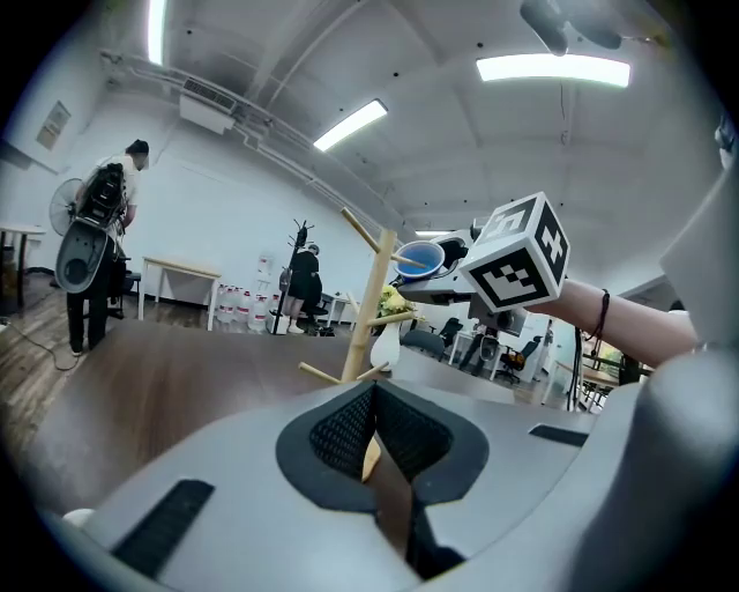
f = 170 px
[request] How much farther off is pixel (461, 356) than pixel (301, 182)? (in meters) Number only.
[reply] 0.66
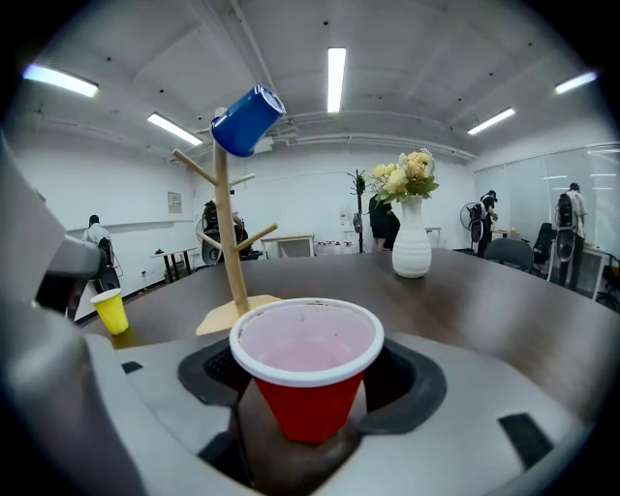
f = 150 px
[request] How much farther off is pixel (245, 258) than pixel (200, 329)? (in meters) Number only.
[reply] 2.08
